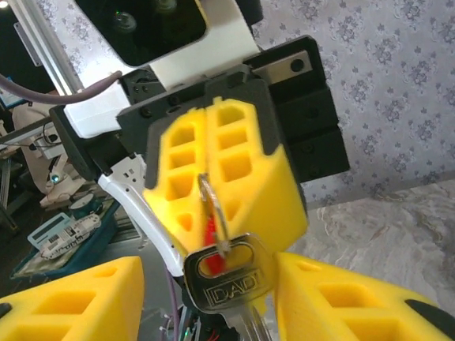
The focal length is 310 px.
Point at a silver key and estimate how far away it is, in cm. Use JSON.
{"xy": [226, 294], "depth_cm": 8.3}
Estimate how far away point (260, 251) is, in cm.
8.6
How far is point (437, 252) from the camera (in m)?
0.504
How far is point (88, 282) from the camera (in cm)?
7.3
